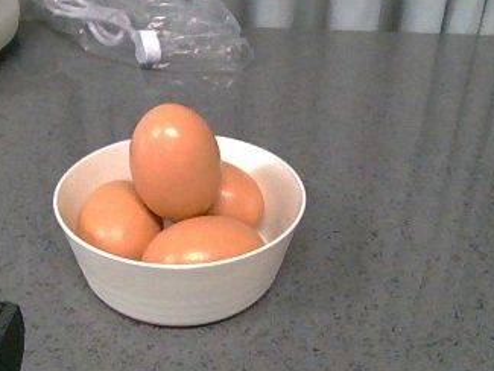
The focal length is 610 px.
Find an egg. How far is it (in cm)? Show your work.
Position in the image: (175, 160)
Edges: (175, 104), (175, 221)
Span in the image = 221 - 104 = 117 px
Actual span ≈ 5.3 cm
Distance = focal length × actual span / span in the image = 610 × 5.3 / 117 = 27.6 cm
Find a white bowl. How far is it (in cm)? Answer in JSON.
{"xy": [196, 294], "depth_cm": 25.2}
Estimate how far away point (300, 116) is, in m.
0.484
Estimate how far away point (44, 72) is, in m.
0.559
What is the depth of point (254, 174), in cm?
32.4
